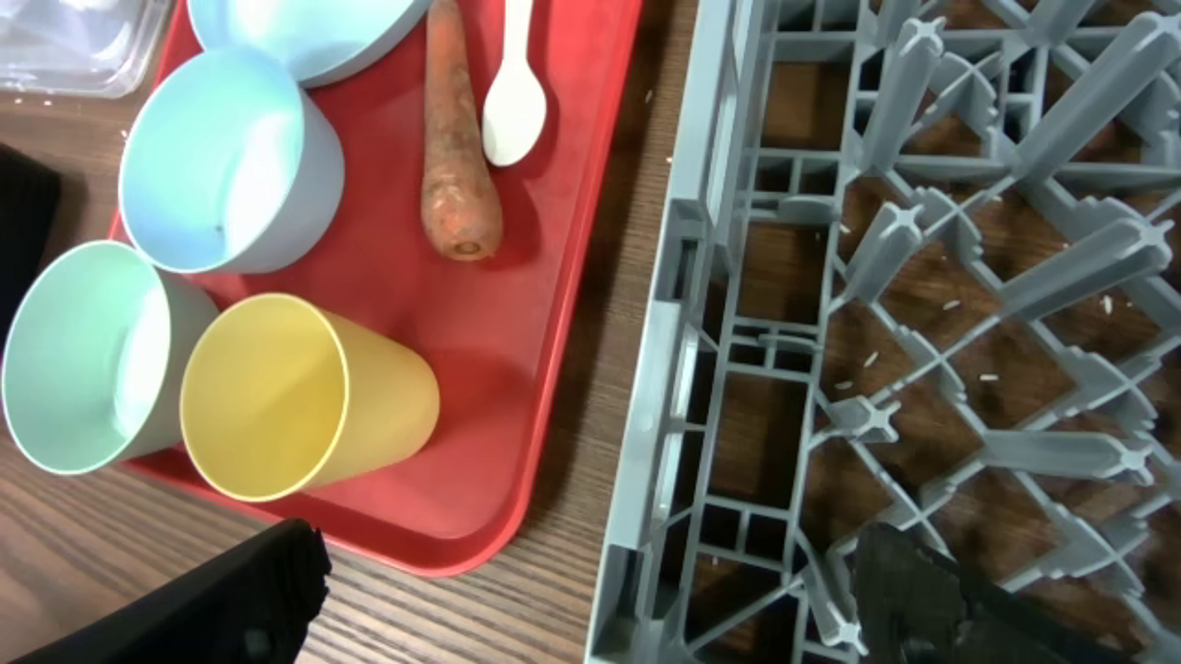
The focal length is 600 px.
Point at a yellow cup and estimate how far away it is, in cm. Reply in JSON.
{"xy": [309, 397], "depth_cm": 27.3}
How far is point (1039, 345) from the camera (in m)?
0.22
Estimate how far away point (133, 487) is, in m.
0.34
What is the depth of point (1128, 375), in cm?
19.1
